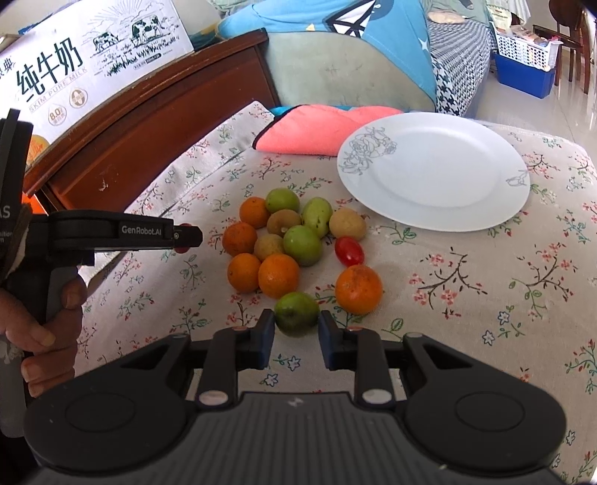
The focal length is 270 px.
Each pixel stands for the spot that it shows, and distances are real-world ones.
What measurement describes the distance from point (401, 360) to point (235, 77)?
0.51 meters

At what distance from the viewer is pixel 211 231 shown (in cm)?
28.8

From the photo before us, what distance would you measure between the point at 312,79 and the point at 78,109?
41.2 cm

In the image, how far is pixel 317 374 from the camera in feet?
0.53

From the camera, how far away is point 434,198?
0.22 meters

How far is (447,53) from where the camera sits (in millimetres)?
486

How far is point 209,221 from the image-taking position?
0.30 meters

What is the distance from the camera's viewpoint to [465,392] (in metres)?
0.05

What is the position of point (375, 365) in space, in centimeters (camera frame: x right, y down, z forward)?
(2.3, 3.2, 7.1)

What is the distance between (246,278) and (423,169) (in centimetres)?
20.2

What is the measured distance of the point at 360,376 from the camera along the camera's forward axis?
2.61 inches

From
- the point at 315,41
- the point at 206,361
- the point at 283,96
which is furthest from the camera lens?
the point at 283,96

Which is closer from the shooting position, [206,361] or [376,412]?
[376,412]

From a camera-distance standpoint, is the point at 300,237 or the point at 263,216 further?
the point at 263,216

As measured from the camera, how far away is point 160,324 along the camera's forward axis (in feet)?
0.74

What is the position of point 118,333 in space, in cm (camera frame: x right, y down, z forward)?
(-17.9, 8.4, 23.3)

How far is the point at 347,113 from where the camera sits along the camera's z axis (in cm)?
34.8

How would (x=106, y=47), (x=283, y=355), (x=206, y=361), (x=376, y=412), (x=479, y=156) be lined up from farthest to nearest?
(x=106, y=47) > (x=479, y=156) > (x=283, y=355) > (x=206, y=361) > (x=376, y=412)

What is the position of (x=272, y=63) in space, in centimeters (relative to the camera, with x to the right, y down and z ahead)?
(-4.5, -38.1, 47.1)

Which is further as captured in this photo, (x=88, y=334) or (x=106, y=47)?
(x=106, y=47)

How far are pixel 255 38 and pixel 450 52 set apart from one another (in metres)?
0.51

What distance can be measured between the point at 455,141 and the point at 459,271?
182 mm

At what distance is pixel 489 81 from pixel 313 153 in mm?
1694
